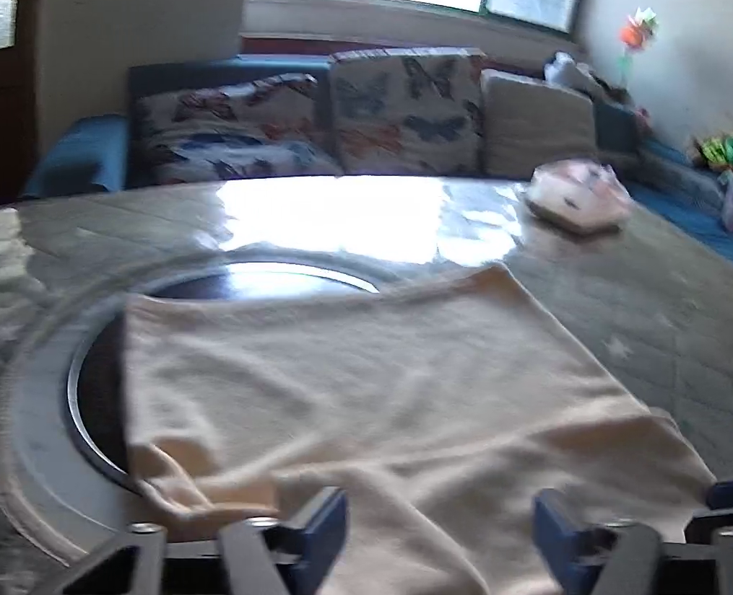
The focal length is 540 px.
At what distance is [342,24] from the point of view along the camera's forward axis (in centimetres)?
245.5

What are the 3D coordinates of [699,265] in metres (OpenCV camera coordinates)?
(0.394, -0.050, 0.556)

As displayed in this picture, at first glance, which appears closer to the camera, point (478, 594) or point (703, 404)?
point (478, 594)

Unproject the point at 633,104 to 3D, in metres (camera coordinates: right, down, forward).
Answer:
(1.434, -1.133, 2.600)

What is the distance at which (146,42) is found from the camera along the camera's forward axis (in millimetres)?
1695

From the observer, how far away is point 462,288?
40.4 cm

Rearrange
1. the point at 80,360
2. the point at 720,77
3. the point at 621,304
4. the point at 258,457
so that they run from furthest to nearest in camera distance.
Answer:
the point at 720,77 > the point at 621,304 > the point at 80,360 > the point at 258,457

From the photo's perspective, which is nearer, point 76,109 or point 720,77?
point 76,109

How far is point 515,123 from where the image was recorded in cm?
206.5

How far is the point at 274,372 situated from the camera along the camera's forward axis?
0.999 ft

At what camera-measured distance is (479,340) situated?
34.7cm

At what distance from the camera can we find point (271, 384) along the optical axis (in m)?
0.29

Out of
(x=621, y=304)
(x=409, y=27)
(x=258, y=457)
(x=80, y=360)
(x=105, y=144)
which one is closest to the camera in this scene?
(x=258, y=457)

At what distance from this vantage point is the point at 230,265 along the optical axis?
424 mm

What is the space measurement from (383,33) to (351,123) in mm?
1014

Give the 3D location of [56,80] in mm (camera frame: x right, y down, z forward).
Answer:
(-1155, -827, 1625)

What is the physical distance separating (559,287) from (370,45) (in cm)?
225.9

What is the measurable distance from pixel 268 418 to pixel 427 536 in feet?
0.41

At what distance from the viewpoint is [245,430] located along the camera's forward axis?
26.1cm

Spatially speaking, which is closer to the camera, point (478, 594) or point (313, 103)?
point (478, 594)

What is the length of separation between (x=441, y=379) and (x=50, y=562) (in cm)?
23.2

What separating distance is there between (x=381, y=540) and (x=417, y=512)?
0.66 inches

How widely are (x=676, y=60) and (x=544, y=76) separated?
0.72 m
